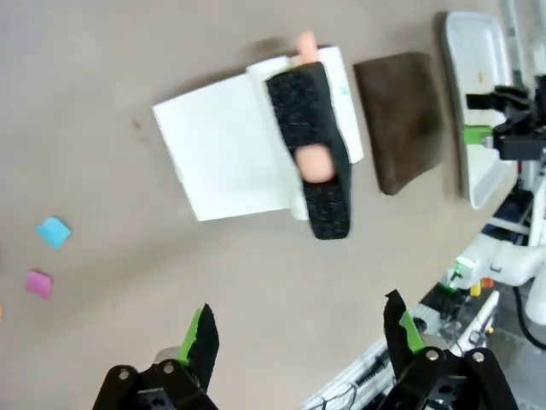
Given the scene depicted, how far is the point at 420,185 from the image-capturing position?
16.64 inches

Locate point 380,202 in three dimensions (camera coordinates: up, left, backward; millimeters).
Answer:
(10, -135, -379)

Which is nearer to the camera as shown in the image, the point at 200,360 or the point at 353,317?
the point at 200,360

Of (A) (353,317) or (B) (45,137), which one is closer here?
(B) (45,137)

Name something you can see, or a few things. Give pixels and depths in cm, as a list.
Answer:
- white stand [231,154]: 22.0 cm
- black handle [300,107]: 12.1 cm

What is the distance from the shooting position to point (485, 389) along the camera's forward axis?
0.231ft

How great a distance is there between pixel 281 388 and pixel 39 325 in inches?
11.99

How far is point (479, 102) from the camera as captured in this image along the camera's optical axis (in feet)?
1.131

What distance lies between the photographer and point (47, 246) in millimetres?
197

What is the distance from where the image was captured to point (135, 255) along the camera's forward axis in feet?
0.781

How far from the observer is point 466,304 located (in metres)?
0.928

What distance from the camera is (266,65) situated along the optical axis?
16.9 cm

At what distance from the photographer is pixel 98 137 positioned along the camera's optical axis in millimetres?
204

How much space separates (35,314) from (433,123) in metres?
0.510

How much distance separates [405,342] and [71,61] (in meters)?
0.269

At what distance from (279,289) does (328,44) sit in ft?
0.872

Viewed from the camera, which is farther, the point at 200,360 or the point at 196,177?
the point at 196,177

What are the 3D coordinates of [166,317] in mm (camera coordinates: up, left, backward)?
(-99, 99, -264)
